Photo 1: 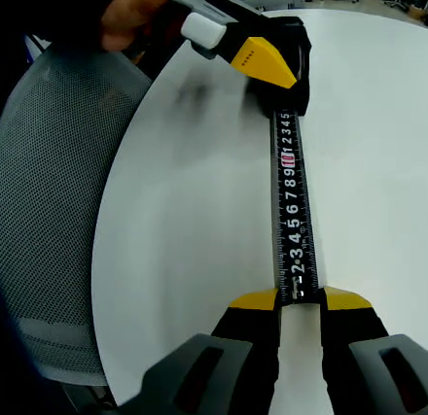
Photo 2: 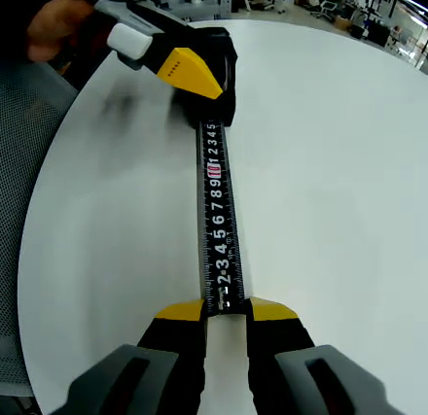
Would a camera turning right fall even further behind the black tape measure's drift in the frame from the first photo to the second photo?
yes
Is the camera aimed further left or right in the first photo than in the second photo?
left
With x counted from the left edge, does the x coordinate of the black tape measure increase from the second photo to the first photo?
yes
